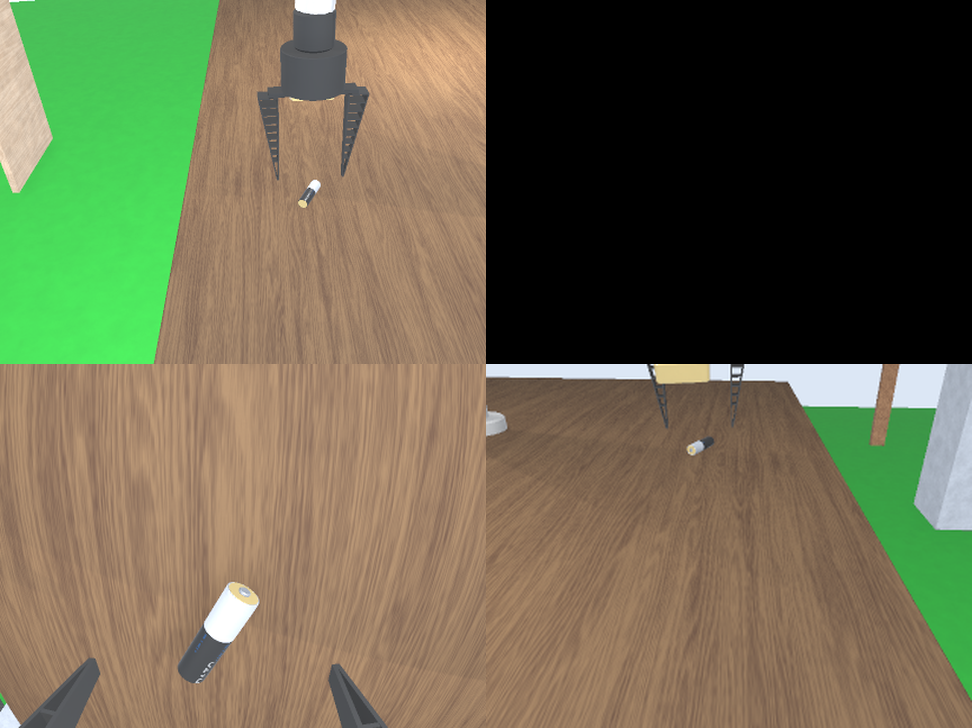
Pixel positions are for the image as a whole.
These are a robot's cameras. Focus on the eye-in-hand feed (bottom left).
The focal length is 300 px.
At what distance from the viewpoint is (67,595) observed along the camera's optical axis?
4.97 inches

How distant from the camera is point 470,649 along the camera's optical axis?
13.6 cm

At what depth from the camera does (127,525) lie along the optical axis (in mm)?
113

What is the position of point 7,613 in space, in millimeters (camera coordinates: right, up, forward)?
(-135, -38, 133)

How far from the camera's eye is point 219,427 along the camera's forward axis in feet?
0.33

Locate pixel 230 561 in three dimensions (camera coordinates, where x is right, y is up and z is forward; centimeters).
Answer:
(-0.5, -0.6, 11.8)

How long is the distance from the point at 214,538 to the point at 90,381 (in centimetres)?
8.0

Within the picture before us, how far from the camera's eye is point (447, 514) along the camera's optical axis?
10.8 centimetres

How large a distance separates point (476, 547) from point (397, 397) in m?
0.08

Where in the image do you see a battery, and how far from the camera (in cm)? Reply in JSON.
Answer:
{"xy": [217, 632], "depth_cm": 11.3}

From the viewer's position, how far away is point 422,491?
10.6 cm

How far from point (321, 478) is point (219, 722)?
5.68 inches

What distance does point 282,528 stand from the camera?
0.11 m

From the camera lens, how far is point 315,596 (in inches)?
4.84
